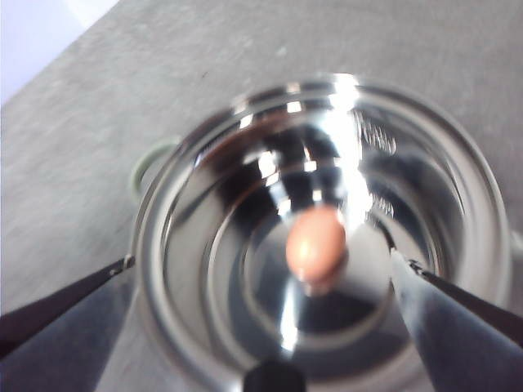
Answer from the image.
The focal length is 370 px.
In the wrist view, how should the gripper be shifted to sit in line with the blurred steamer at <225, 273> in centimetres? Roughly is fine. Depth aside, aligning with the blurred steamer at <225, 273> needs a move of 4 cm to the left and 11 cm down.
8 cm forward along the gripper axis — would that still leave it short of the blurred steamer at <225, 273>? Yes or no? yes
